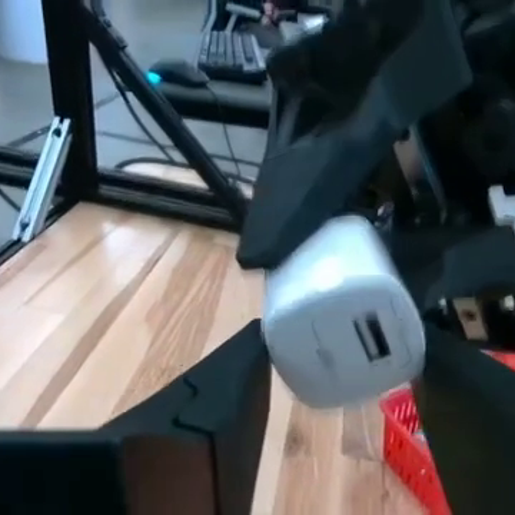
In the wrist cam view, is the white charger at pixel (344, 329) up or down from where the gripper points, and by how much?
14 mm up
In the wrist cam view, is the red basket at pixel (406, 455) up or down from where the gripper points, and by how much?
195 mm down
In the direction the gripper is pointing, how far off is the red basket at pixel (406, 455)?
168 mm
